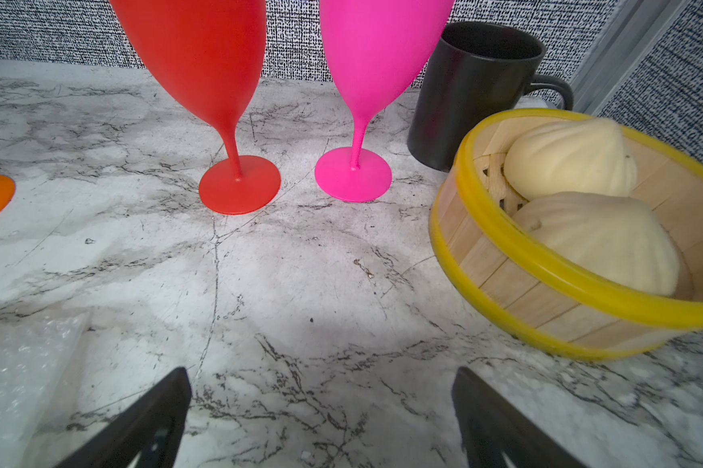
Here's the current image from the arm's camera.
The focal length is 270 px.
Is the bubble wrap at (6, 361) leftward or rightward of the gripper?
left

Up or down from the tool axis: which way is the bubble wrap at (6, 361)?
down

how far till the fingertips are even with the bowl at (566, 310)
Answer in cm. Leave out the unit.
4.7

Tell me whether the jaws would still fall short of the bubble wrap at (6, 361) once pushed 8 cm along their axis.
No.

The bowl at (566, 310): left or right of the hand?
right

